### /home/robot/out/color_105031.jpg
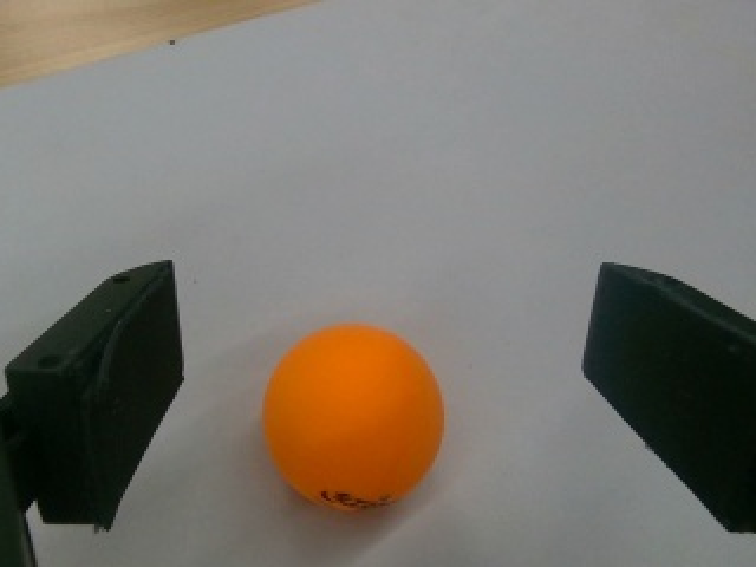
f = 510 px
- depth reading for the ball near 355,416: 0.102 meters
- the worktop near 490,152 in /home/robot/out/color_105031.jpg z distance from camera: 0.204 meters
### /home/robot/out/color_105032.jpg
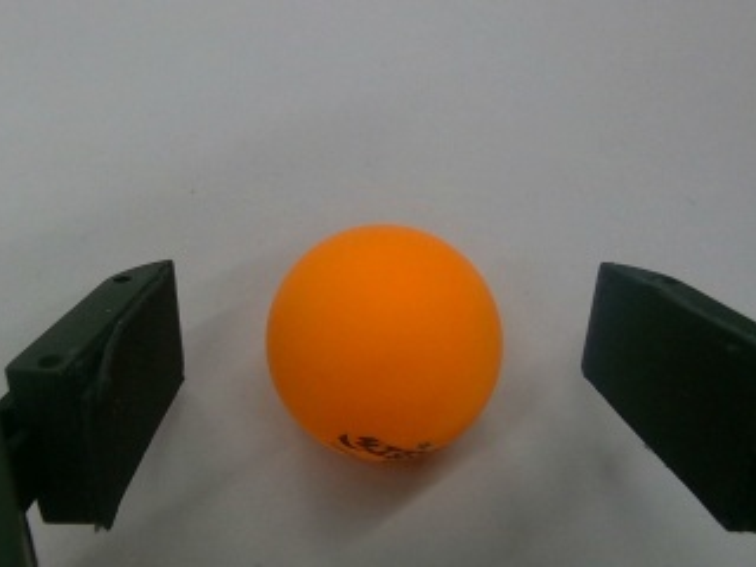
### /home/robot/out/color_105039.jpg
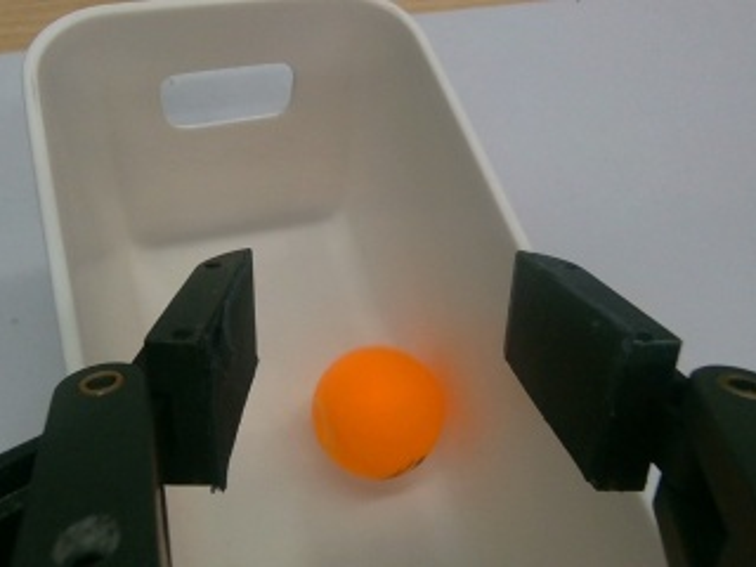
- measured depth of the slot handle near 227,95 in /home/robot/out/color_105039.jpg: 0.250 meters
